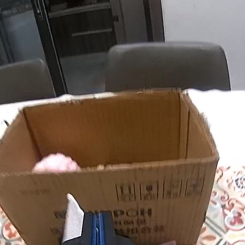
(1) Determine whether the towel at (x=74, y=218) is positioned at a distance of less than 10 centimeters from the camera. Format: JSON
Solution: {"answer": false}
